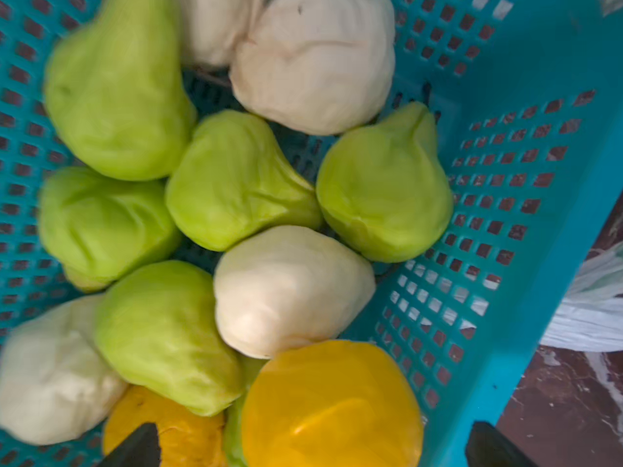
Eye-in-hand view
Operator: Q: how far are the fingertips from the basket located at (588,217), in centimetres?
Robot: 11.2 centimetres
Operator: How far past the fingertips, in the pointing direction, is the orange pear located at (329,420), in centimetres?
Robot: 1.0 centimetres
